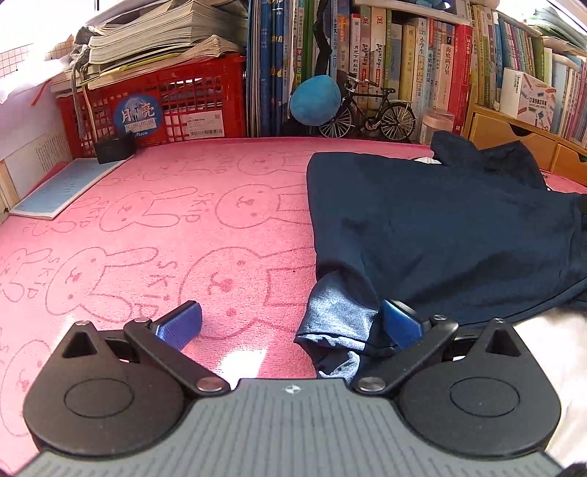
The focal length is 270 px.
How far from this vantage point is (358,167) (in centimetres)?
25.0

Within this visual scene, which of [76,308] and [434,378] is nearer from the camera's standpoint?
[434,378]

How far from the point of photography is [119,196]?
271 mm

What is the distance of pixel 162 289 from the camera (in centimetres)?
16.8

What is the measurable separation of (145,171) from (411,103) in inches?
16.92

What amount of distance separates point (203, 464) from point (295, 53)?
0.427 m

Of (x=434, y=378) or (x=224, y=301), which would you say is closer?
(x=434, y=378)

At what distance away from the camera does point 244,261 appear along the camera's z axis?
190 millimetres

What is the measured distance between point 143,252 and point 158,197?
0.089m

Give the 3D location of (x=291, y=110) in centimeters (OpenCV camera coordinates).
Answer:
(-0.2, -17.9, 35.6)

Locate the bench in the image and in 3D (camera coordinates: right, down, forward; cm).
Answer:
(183, 228), at (-9.4, -0.9, 22.2)

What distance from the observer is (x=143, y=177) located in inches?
12.05

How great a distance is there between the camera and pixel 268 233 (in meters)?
0.216

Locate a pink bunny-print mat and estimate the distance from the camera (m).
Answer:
[154,228], 0.223 m

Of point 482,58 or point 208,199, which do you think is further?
point 482,58

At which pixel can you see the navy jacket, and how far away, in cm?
(440, 235), 18.1 cm

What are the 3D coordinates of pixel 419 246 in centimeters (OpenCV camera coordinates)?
(8.7, 0.6, 17.4)

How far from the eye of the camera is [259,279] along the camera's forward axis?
0.177 meters

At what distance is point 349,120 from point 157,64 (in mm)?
293

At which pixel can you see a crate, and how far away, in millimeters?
(154,106), 360 millimeters

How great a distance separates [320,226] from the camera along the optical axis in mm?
181
